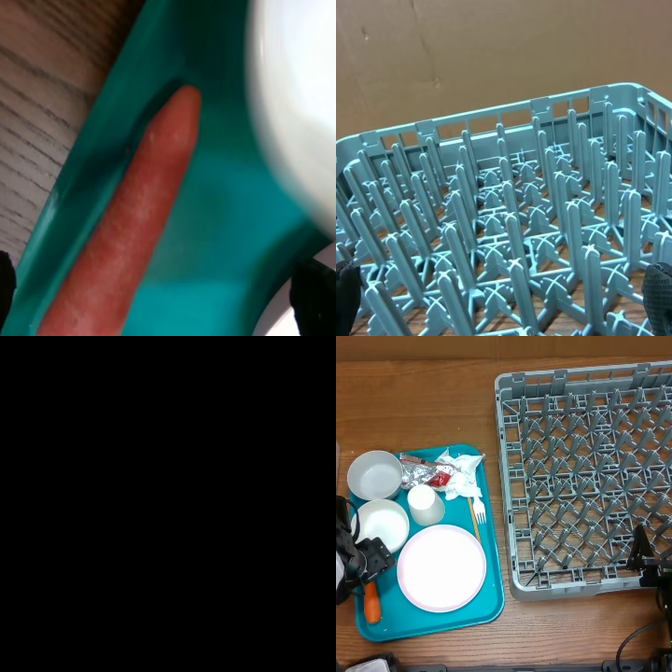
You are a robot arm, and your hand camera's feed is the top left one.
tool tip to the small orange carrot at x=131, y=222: 20 mm
